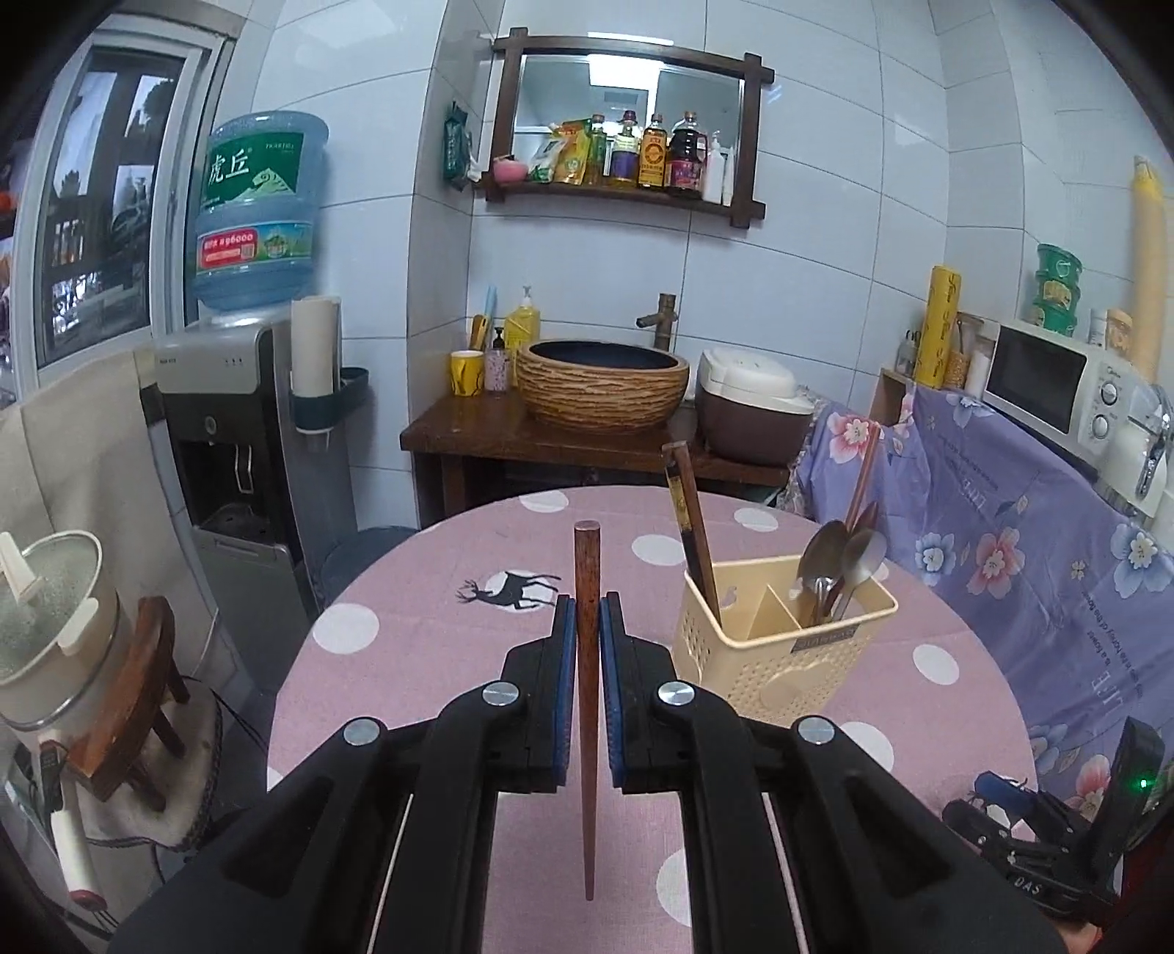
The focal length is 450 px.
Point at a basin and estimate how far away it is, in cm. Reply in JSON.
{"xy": [585, 385], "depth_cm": 82.7}
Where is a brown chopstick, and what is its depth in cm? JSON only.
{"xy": [679, 465], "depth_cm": 24.0}
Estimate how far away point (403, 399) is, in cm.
87.4
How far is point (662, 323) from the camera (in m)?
1.09
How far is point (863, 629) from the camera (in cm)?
23.9
